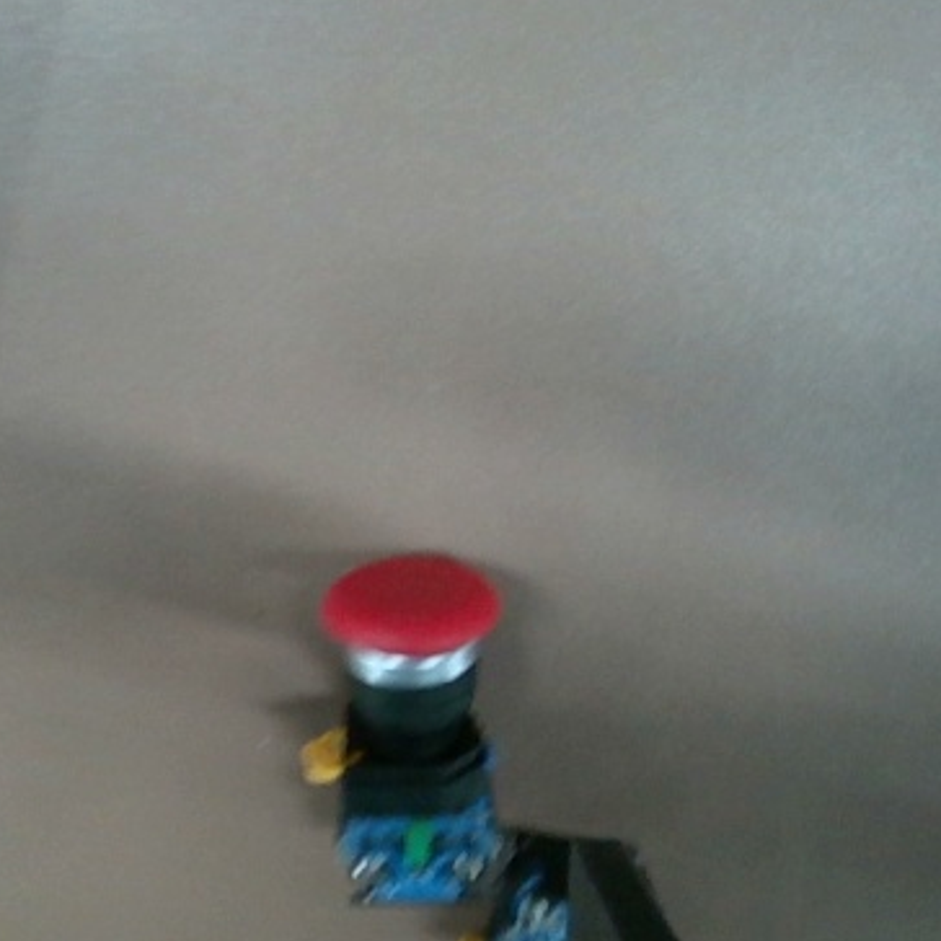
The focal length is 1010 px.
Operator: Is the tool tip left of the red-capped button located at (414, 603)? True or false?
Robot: true
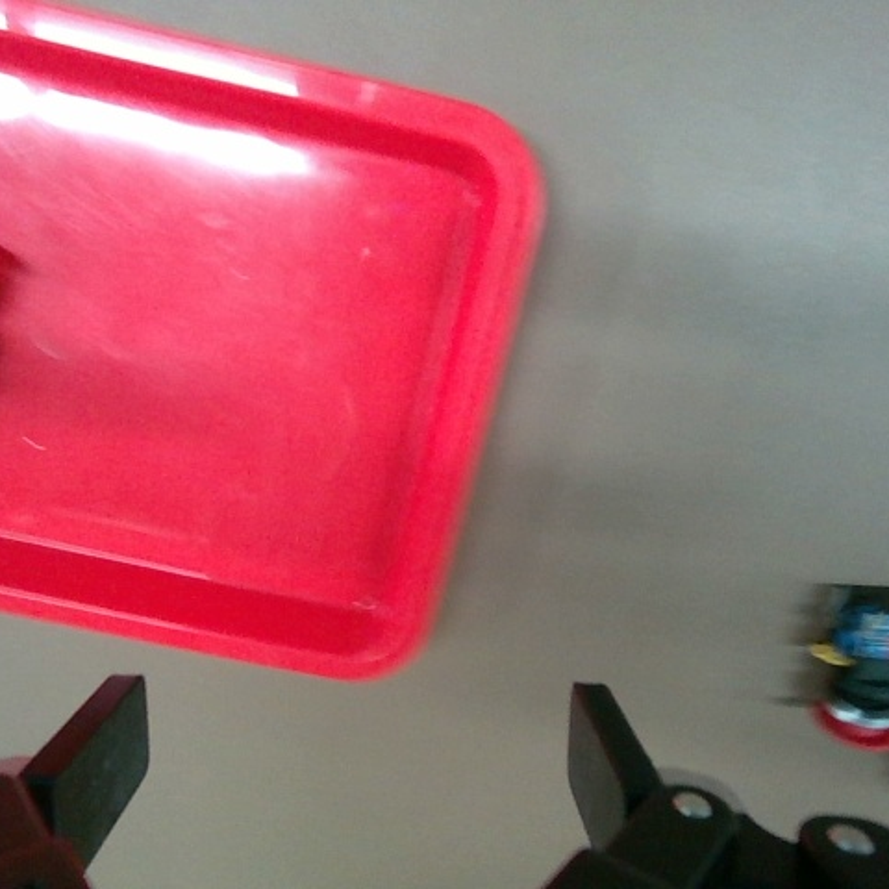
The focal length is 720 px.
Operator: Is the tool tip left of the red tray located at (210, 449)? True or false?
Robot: false
